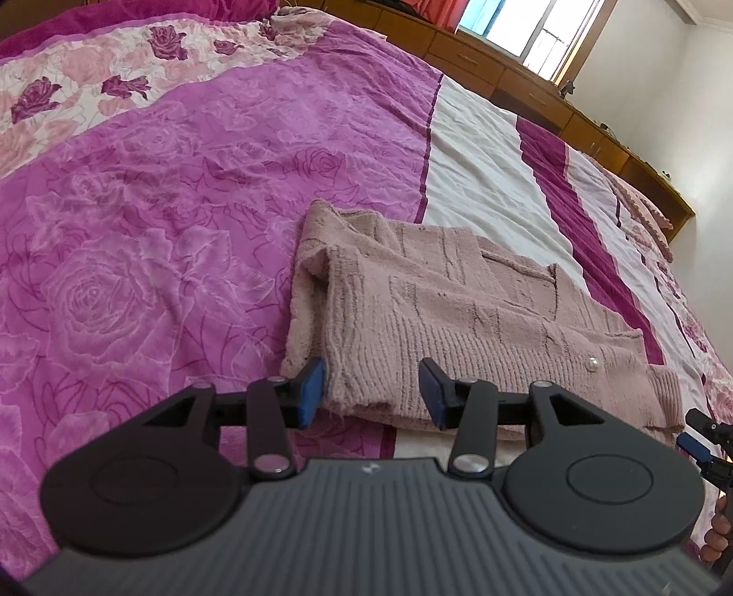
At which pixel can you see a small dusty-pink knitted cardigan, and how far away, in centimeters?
(440, 317), 25.4 centimeters

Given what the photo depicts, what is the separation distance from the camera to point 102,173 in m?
0.239

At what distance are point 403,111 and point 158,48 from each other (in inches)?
22.04

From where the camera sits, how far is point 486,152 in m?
0.708

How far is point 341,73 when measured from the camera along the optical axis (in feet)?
2.468

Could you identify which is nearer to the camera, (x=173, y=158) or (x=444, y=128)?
(x=173, y=158)

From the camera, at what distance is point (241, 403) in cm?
8.8

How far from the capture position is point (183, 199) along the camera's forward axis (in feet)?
0.852

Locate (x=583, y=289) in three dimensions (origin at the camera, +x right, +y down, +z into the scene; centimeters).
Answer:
(32.0, 1.5, 44.3)

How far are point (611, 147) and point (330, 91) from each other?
7.777 feet

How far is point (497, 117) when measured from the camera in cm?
93.4

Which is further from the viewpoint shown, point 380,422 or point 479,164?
point 479,164

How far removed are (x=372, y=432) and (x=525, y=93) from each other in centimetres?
258.4

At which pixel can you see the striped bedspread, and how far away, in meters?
(161, 229), 0.227 meters

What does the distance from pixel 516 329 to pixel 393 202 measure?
0.214 meters

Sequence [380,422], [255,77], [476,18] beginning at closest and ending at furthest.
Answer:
1. [380,422]
2. [255,77]
3. [476,18]

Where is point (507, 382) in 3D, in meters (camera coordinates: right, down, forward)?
(0.094, 0.071, 0.215)

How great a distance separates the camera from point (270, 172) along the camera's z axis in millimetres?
334

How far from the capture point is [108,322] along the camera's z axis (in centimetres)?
16.1
